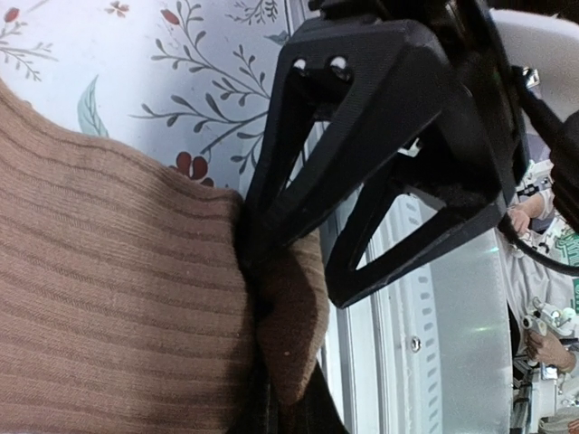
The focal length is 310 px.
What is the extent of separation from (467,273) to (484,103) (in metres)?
0.27

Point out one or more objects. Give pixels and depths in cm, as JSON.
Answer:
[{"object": "sock", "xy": [109, 298], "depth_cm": 6.9}]

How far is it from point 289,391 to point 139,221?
0.200 feet

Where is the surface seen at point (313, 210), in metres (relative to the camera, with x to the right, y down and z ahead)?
(0.007, -0.001, 0.080)

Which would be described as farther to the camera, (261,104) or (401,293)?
(401,293)

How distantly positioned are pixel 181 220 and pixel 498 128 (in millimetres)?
101

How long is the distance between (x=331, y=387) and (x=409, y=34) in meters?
0.13

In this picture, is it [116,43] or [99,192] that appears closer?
[99,192]

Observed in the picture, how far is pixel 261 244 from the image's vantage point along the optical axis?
0.293 ft

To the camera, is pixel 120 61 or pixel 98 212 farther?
pixel 120 61

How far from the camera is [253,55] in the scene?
144mm

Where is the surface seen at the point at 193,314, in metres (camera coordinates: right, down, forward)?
(-0.027, 0.029, 0.083)

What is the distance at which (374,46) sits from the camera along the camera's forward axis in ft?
0.20

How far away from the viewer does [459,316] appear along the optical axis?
240mm

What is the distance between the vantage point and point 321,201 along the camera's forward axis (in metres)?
0.08

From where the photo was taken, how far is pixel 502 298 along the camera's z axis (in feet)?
1.42

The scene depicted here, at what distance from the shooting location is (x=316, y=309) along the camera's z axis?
0.09m

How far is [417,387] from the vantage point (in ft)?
0.53
